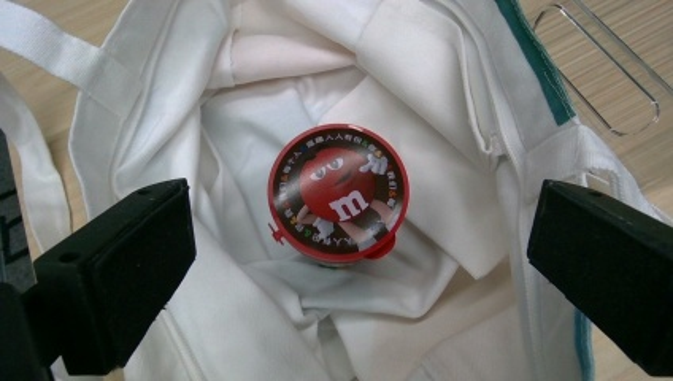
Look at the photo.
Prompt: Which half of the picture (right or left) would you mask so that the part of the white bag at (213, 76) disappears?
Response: Left.

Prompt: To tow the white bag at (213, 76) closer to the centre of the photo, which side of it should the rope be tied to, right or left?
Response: Right.

